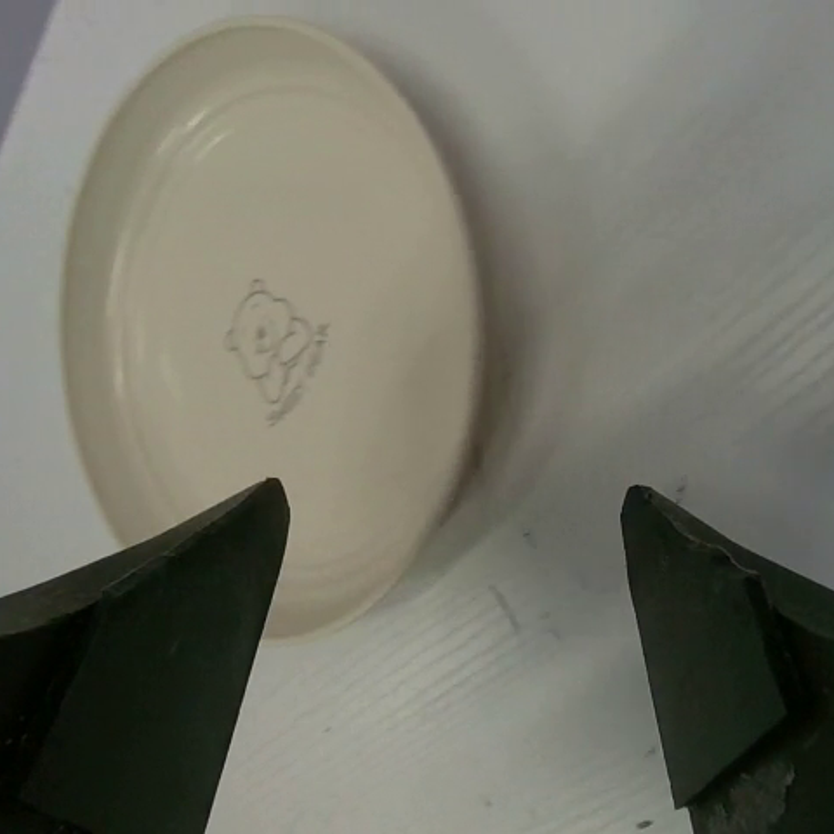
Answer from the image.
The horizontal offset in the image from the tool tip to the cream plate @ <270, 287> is 67 mm to the left.
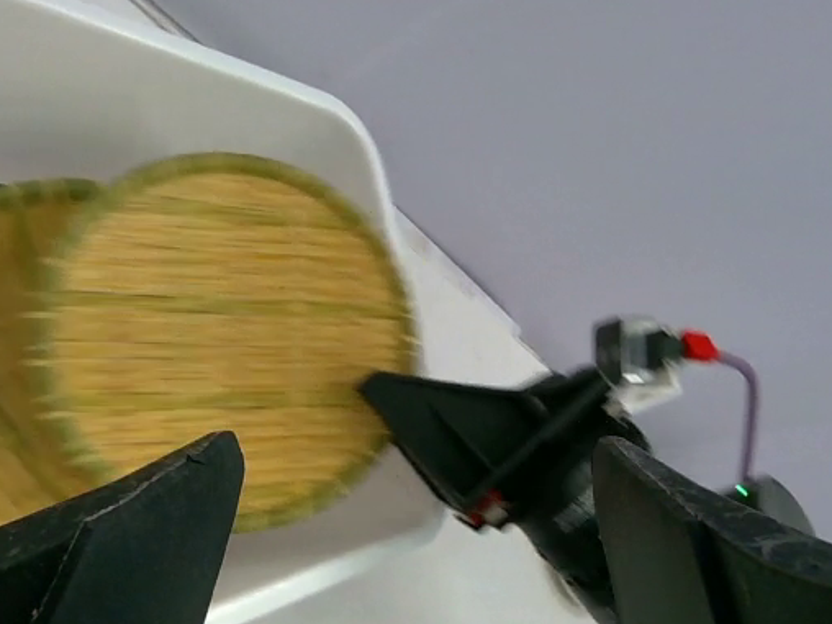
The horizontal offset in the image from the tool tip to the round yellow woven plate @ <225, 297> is 96 mm to the left.
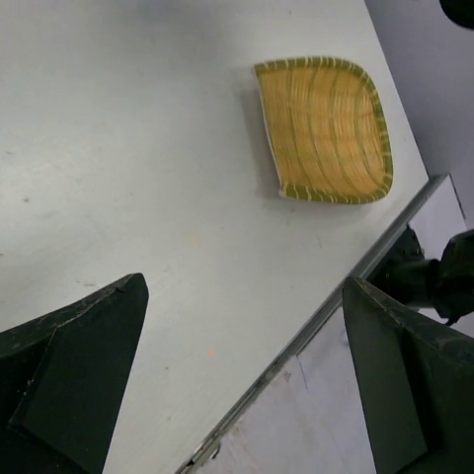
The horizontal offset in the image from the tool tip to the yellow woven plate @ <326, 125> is 86 mm to the right.
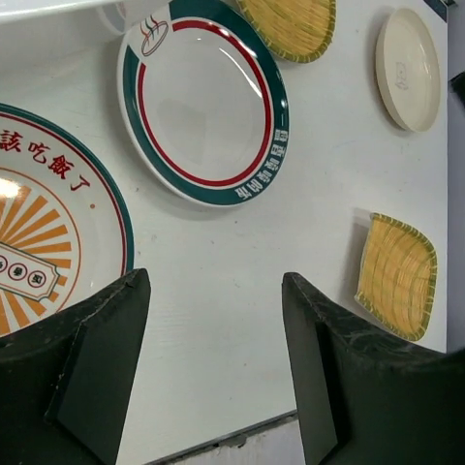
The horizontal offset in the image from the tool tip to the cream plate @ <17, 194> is 144 mm to the left.
